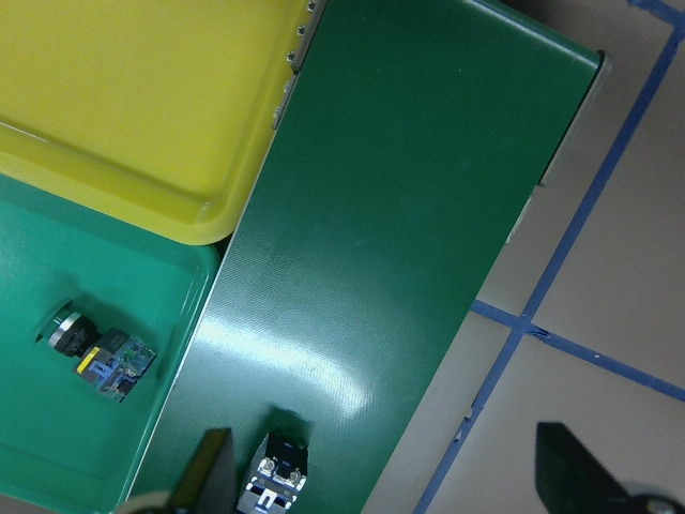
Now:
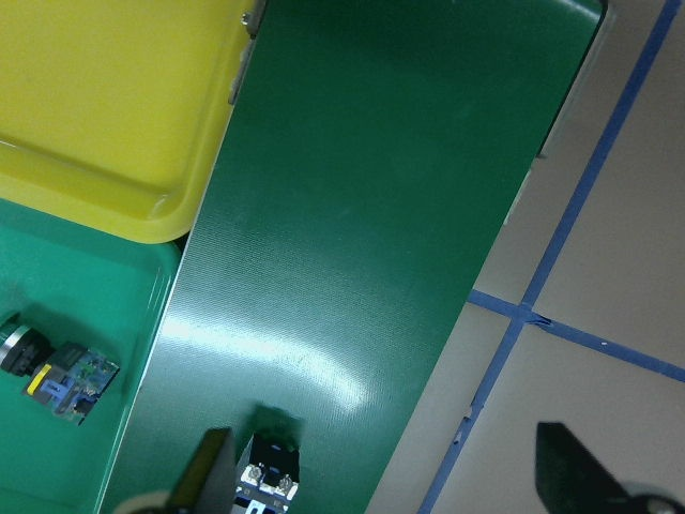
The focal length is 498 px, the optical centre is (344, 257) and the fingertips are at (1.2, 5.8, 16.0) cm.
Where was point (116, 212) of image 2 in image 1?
[164, 214]
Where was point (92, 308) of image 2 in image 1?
[135, 300]
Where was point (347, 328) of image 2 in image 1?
[355, 343]
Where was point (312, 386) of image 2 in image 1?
[323, 393]
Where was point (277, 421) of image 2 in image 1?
[290, 422]
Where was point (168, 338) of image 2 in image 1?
[200, 344]
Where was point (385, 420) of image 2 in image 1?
[385, 426]
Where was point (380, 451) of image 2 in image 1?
[379, 453]
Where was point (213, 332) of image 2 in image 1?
[239, 341]
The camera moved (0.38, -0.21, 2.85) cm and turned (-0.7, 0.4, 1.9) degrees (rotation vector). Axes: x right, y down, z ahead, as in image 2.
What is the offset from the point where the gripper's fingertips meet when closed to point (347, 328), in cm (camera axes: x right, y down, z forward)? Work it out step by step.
Same point in image 1: (355, 343)
Lens distortion: small
Corrected for the turn = (355, 343) rotated by (0.7, -0.4, -1.9) degrees = (354, 336)
Shift in y = 336 - 328 = 8 px, too small to triangulate
Depth by eye ≈ 27.1 cm
Right of the camera = (x - centre x) * depth / focal length = (347 - 344) * 27.1 / 498 = 0.2 cm
Down from the camera = (y - centre y) * depth / focal length = (328 - 257) * 27.1 / 498 = 3.9 cm
Offset = (right, down, depth) - fingertips = (0.2, 3.9, 27.1) - (1.2, 5.8, 16.0) = (-1.0, -1.9, 11.1) cm
Between the fingers? no
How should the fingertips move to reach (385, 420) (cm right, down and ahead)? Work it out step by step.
Same point in image 1: (385, 426)
Lens distortion: small
Corrected for the turn = (385, 426) rotated by (0.7, -0.4, -1.9) degrees = (387, 418)
Shift in x = 387 - 385 = 2 px, too small to triangulate
Depth by eye ≈ 28.6 cm
Right of the camera = (x - centre x) * depth / focal length = (385 - 344) * 28.6 / 498 = 2.4 cm
Down from the camera = (y - centre y) * depth / focal length = (420 - 257) * 28.6 / 498 = 9.4 cm
Offset = (right, down, depth) - fingertips = (2.4, 9.4, 28.6) - (1.2, 5.8, 16.0) = (1.2, 3.6, 12.6) cm
Between the fingers? no
